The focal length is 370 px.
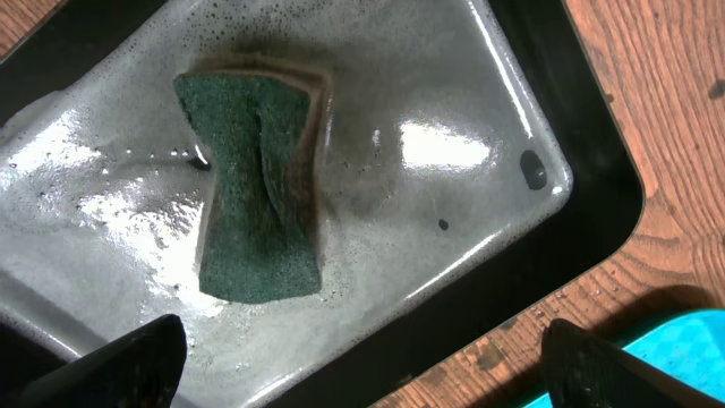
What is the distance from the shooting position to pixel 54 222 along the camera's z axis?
0.524 ft

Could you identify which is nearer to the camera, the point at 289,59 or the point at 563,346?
the point at 563,346

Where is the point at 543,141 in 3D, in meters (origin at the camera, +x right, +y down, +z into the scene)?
(0.082, -0.029, 0.168)

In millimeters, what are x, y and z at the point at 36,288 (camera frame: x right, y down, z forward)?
(-153, 39, 170)

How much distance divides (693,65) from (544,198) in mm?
90

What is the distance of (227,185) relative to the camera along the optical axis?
13.5 cm

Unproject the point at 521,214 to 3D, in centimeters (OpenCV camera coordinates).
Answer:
(7.8, 0.5, 18.1)

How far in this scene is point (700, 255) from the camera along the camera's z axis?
0.21 metres

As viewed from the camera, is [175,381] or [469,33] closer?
[175,381]

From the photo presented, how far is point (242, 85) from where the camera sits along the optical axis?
12.2 centimetres

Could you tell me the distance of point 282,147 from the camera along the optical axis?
0.14 metres

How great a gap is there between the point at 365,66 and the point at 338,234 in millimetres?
76

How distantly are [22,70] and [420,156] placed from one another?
144mm

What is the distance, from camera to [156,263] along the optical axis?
172 mm

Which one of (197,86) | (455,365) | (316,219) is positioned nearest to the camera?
(197,86)

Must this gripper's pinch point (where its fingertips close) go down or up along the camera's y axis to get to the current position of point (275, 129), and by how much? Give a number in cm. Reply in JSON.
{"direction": "up", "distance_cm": 6.0}

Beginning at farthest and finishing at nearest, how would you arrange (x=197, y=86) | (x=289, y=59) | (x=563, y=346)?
(x=289, y=59)
(x=197, y=86)
(x=563, y=346)

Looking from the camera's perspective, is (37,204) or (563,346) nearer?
(563,346)

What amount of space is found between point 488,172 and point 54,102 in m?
0.18

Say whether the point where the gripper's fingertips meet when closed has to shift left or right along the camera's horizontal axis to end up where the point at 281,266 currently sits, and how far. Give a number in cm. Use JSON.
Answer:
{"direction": "left", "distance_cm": 3.3}

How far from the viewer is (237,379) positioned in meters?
0.20

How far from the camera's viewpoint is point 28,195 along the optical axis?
15.4cm

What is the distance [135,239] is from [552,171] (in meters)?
0.20

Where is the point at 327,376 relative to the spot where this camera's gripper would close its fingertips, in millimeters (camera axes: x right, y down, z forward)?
(-18, 58, 102)

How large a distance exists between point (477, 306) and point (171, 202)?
0.15m

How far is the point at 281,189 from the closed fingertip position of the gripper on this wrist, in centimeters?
6.9

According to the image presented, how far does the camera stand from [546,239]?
6.89 inches
